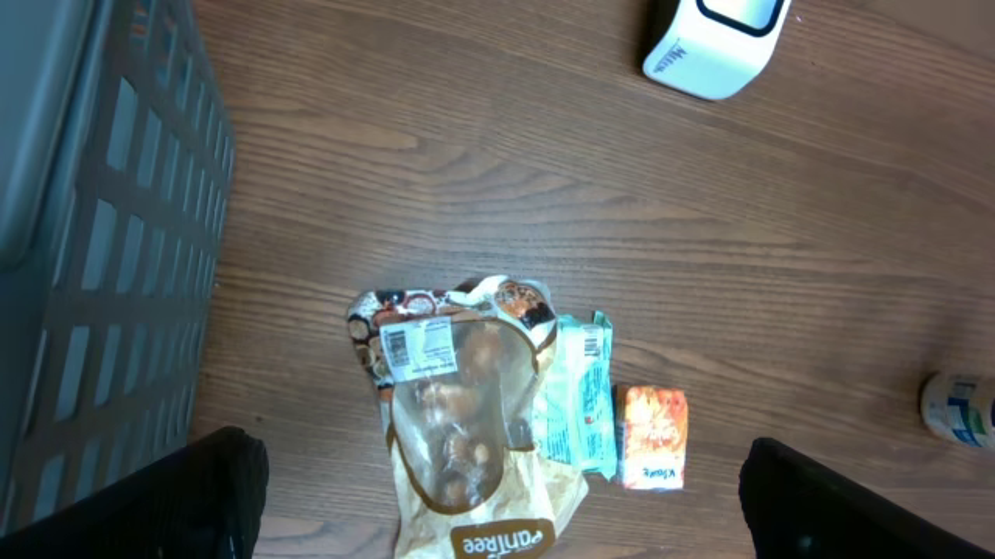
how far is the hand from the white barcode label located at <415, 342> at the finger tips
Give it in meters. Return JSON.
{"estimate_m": 0.252}

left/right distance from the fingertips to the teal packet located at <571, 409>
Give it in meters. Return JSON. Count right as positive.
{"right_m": 0.052}

